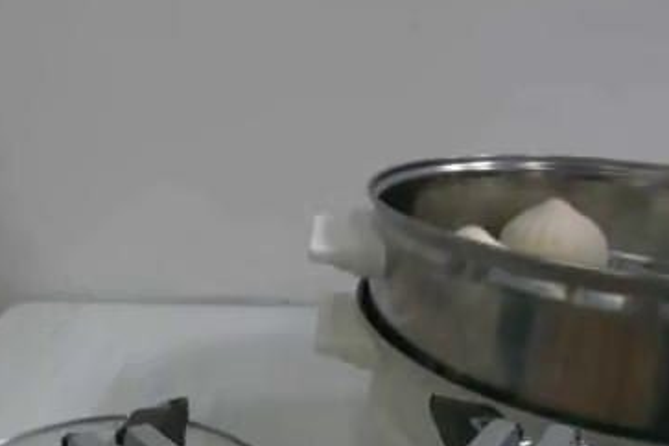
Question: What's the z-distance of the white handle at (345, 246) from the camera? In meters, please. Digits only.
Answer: 0.347

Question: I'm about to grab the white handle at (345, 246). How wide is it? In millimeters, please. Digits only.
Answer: 42

